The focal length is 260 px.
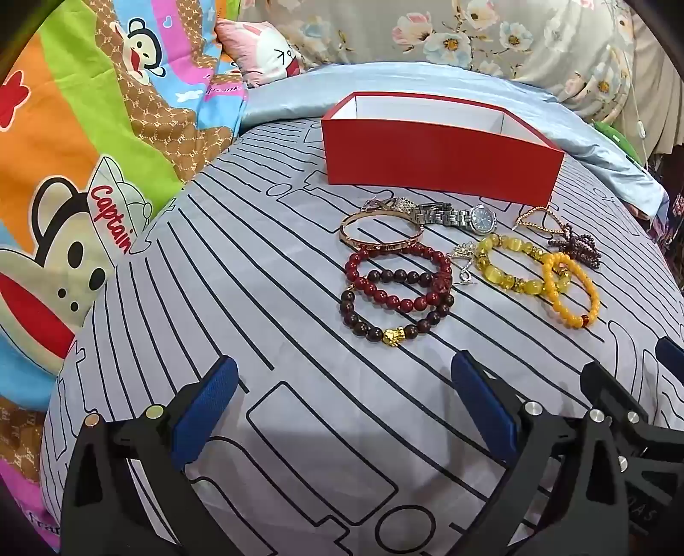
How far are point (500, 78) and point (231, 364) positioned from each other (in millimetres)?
1414

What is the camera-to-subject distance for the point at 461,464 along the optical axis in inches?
3.41

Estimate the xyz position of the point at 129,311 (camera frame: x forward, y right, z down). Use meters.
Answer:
(0.157, -0.169, 0.027)

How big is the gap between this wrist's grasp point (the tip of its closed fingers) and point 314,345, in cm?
1.6

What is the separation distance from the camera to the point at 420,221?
0.191 metres

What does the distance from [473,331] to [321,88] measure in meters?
0.617

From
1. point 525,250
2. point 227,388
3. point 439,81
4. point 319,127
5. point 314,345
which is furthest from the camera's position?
point 439,81

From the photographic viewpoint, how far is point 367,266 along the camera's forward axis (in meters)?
0.173

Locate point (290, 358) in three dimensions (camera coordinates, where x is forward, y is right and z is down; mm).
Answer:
(132, -28, 42)

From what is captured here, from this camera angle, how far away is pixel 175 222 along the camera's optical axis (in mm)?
229

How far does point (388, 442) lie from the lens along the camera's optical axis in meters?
0.100

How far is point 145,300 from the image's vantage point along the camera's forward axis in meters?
0.164

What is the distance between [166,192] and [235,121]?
233 mm

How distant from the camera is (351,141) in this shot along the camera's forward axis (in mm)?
205

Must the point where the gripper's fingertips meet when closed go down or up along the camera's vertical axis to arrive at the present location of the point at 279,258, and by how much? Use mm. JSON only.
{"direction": "up", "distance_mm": 48}

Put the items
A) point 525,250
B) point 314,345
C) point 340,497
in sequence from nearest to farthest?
point 340,497
point 314,345
point 525,250

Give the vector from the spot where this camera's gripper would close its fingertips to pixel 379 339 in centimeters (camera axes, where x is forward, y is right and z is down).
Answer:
(0.3, 2.0, -0.3)

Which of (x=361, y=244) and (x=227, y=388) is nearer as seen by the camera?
(x=227, y=388)

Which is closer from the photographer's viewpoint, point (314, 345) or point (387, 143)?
point (314, 345)

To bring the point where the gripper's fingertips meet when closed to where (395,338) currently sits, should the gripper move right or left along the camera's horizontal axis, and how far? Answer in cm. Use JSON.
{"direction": "right", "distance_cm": 2.7}

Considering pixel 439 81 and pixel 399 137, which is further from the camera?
pixel 439 81

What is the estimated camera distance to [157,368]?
0.127 meters

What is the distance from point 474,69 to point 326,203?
1232mm

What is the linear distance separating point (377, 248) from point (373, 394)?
0.306 feet

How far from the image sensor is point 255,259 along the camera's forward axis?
0.601ft

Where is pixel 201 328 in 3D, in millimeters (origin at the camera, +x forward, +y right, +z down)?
(147, -89, 32)

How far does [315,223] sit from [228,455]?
0.171 m
